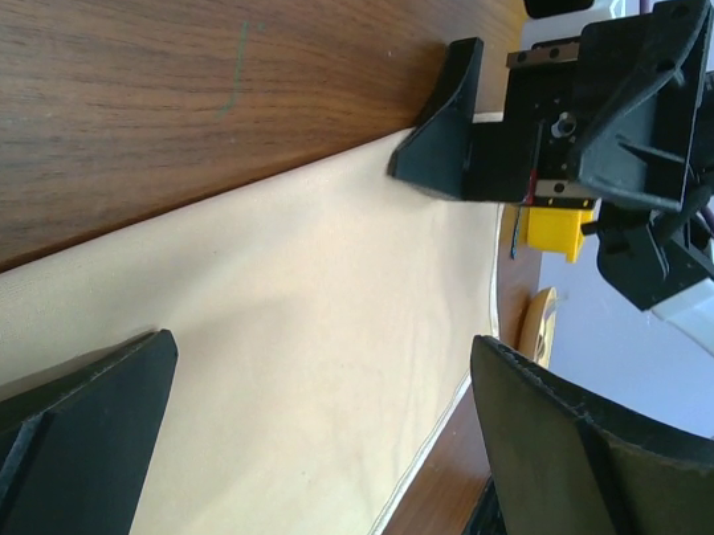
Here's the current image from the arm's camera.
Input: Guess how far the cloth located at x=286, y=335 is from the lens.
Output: Roughly 21.0 cm from the viewpoint.
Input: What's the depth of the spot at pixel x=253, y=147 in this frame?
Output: The camera is 17.8 cm from the spot at pixel x=253, y=147.
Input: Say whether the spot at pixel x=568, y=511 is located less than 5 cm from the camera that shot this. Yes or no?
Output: No.
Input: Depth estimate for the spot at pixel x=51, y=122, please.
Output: 11.5 cm from the camera.
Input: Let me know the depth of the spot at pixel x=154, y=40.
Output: About 13.6 cm.
